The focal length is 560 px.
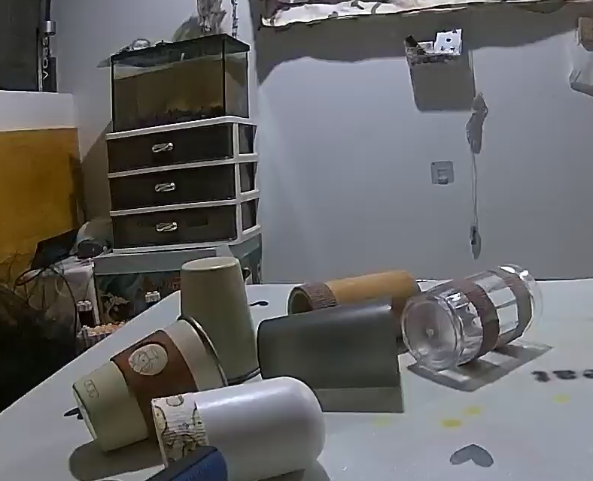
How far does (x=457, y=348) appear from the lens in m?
0.458

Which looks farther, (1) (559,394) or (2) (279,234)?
(2) (279,234)

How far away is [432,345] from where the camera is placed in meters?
0.478

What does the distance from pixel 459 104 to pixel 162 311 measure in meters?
0.906

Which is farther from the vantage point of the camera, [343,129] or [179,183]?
[343,129]

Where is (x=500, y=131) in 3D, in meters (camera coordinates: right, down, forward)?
(0.487, -0.277, 1.300)

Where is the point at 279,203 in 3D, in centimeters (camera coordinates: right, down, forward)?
(-4.5, -9.6, 146.3)

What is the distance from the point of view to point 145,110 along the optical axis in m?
1.325

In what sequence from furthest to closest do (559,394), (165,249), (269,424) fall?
(165,249) → (559,394) → (269,424)

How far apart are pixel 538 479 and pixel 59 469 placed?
334 mm

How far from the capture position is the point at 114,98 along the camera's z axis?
1323mm

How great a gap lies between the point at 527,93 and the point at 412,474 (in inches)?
46.40

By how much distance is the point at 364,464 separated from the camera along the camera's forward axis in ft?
1.124

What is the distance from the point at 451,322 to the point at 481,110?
38.86 inches

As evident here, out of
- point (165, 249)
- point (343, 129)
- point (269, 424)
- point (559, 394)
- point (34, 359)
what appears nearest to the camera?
point (269, 424)

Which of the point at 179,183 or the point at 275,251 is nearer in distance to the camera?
the point at 179,183

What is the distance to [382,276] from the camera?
0.563 meters

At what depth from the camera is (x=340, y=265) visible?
1451mm

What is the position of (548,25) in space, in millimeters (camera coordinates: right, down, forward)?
(589, -553, 1221)

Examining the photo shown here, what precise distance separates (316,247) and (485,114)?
1.781 ft

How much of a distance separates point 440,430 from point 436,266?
1047mm

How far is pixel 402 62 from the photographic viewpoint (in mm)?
1328

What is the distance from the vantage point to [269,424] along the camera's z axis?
318mm
